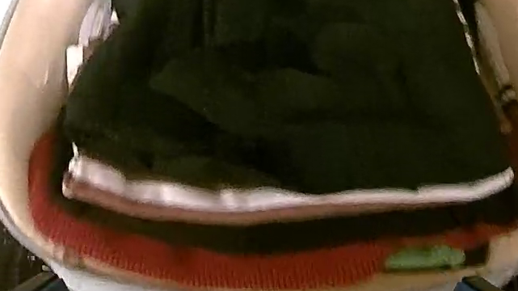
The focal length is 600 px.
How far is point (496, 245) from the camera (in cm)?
56.5
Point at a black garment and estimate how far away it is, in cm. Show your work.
Position in the image: (325, 75)
Endpoints: (77, 79), (473, 58)
Apparent span = sqrt((473 - 77)^2 + (79 - 58)^2) = 397 px
Real span: about 35.4 cm
Depth = focal length * real span / apparent span = 600 * 35.4 / 397 = 53.5 cm
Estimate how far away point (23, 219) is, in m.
0.49
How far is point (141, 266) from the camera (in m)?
0.54
